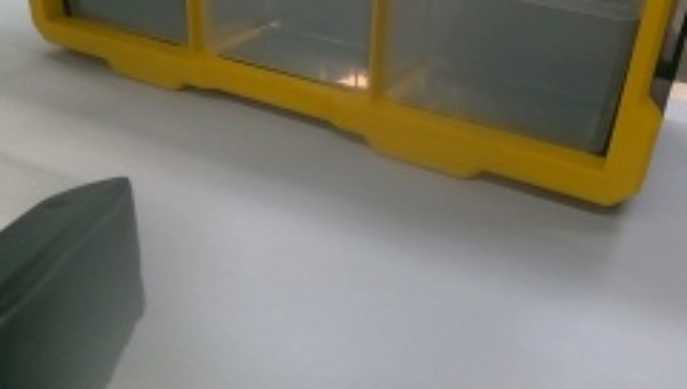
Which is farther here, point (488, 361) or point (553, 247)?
point (553, 247)

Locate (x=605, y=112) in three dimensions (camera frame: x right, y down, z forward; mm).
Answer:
(115, -36, 266)

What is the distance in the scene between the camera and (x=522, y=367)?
0.201 m

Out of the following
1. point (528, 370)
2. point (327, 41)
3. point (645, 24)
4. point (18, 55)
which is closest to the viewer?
point (528, 370)

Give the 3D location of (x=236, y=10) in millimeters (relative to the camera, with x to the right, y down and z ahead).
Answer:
(-60, -104, 347)

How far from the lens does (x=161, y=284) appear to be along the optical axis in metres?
0.232

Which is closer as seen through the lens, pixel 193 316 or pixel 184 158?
pixel 193 316

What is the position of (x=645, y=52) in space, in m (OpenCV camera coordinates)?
(0.119, -0.056, 0.236)

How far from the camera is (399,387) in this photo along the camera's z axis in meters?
0.194

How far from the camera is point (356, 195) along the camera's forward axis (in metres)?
0.285

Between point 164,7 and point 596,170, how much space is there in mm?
263

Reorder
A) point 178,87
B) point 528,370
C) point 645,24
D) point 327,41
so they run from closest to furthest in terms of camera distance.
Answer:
point 528,370, point 645,24, point 327,41, point 178,87

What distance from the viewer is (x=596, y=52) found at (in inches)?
10.09

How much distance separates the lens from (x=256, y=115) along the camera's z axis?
0.353 m

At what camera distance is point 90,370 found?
0.076 metres

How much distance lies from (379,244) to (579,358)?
88 millimetres

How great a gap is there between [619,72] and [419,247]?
111 mm

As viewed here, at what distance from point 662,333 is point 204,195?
19.2 centimetres

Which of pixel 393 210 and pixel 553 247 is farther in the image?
pixel 393 210

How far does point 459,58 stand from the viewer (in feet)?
0.954

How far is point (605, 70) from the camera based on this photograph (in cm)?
25.8

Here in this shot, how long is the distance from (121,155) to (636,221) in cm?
24.6

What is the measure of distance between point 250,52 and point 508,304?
210 mm
